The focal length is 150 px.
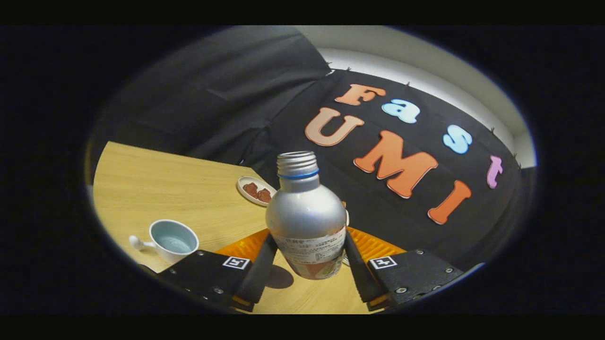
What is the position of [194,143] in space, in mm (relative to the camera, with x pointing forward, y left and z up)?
(710, 659, 218)

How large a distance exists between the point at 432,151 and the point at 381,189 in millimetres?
405

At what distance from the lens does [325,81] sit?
3.047ft

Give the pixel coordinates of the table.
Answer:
[142, 184]

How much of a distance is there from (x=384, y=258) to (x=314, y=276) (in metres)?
0.088

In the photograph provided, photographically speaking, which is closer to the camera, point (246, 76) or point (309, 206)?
point (309, 206)

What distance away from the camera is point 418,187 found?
0.665 meters

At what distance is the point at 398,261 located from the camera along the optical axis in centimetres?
6.5

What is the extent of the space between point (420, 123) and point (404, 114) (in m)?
0.122

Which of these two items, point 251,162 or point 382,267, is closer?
point 382,267

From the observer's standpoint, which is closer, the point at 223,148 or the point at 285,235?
the point at 285,235

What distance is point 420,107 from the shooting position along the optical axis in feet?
2.269

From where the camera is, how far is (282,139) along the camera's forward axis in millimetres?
985

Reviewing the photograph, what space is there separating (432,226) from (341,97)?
1080 millimetres

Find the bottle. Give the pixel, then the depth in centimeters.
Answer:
(306, 222), 9.6 centimeters

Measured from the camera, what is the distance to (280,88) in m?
0.845

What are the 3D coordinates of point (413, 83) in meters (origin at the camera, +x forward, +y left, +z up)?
(0.733, -0.798, 0.801)

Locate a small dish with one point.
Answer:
(255,191)

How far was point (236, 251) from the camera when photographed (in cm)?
9.1

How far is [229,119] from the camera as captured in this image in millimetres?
780
